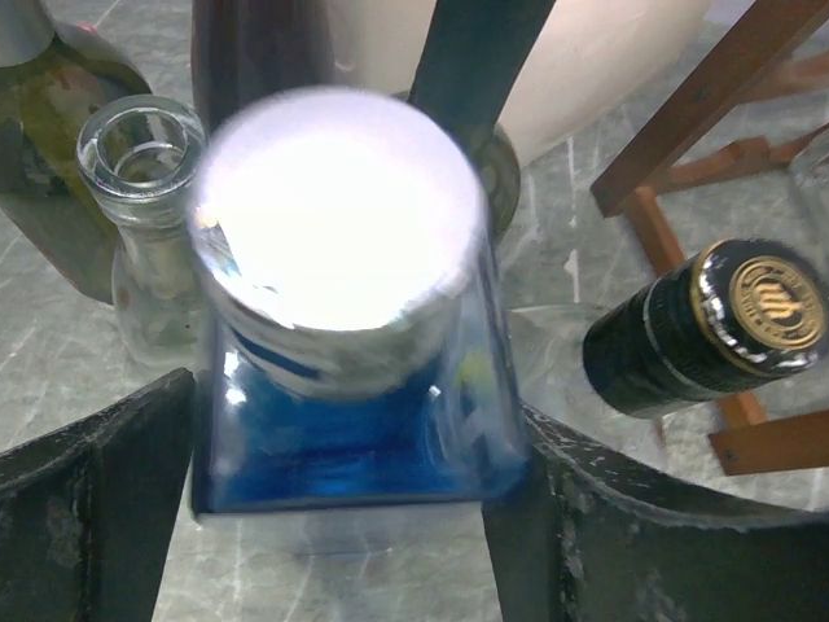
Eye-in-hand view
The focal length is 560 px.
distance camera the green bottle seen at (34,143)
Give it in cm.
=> Somewhere near 18.8 centimeters.
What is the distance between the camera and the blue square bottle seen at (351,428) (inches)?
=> That's 4.7 inches.
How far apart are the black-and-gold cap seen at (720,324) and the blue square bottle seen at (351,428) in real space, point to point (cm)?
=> The distance is about 7.3 centimeters.
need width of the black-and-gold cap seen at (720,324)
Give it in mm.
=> Something like 28 millimeters.
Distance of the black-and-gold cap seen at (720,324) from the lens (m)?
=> About 0.102 meters from the camera.
